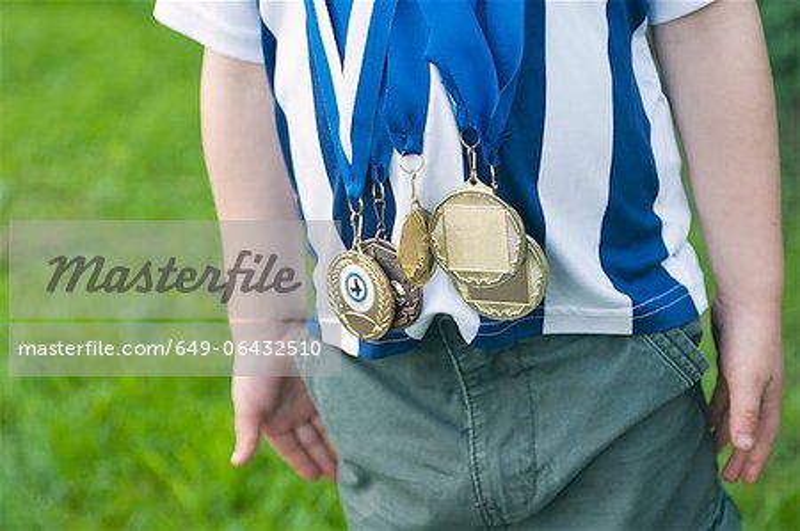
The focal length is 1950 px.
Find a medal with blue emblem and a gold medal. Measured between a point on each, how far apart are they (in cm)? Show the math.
Medal with blue emblem: at (360, 288), depth ~ 105.3 cm
Gold medal: at (477, 231), depth ~ 102.2 cm
Gap in the image plane ~ 6.9 cm
Depth gap = 105.3 - 102.2 = 3.1 cm
Straight-line distance = sqrt(gap in the image plane**2 + depth gap**2) = sqrt(6.9**2 + 3.1**2) = 7.6 cm
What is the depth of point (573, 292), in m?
1.059
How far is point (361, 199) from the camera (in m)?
1.046
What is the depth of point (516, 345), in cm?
106.8
